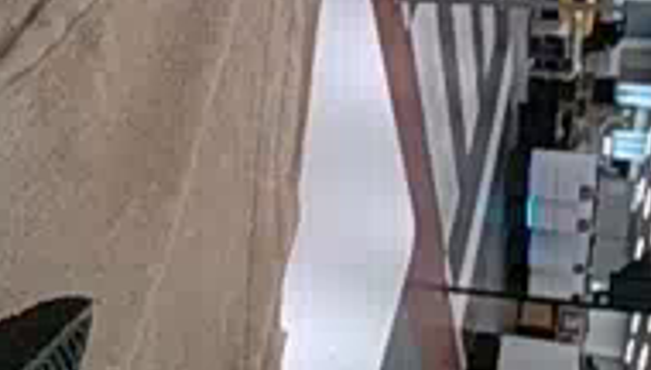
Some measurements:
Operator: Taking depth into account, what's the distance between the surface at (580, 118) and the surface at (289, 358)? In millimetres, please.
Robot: 8039 mm
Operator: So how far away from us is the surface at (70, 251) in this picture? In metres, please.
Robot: 0.334 m
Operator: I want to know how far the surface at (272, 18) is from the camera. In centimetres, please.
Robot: 47.0 cm
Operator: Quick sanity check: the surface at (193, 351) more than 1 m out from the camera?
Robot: no
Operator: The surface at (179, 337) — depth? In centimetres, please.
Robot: 43.8 cm
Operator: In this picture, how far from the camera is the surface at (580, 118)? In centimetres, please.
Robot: 806.2 cm
